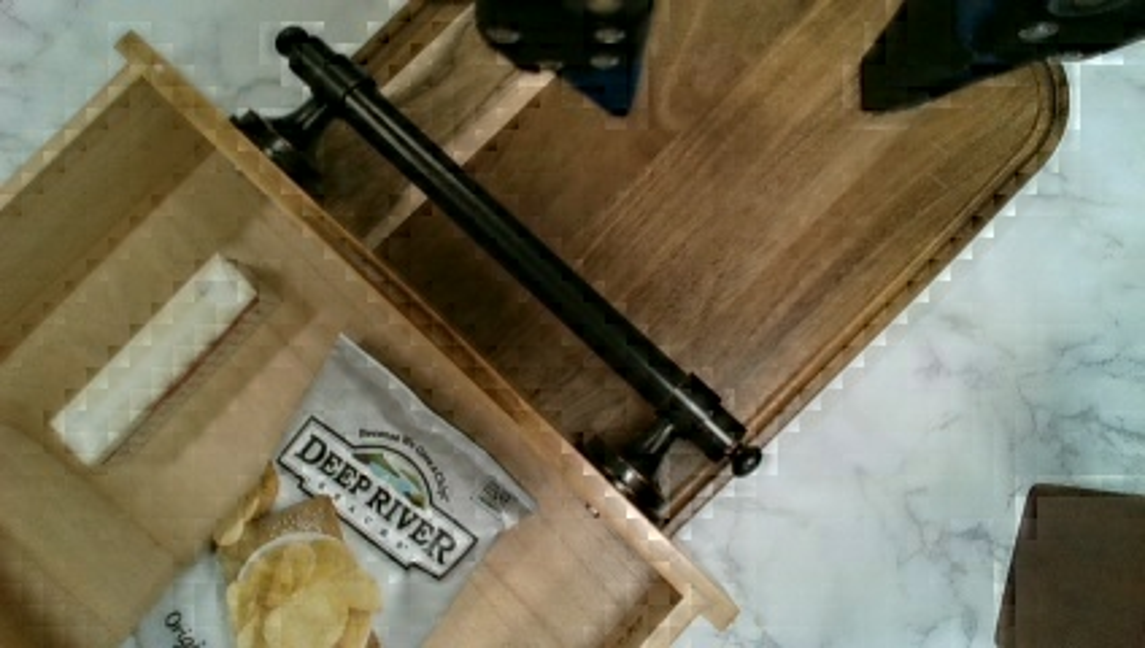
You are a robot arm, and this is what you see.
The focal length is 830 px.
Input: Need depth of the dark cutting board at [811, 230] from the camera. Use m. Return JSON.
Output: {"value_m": 0.446}
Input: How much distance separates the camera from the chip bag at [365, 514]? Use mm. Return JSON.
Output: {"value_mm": 390}
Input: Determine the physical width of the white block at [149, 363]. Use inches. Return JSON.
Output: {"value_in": 1.2}
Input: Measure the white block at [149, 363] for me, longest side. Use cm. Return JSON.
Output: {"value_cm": 11.2}
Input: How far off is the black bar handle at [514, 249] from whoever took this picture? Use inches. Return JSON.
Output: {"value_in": 15.0}
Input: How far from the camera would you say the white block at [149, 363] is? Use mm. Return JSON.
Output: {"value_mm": 400}
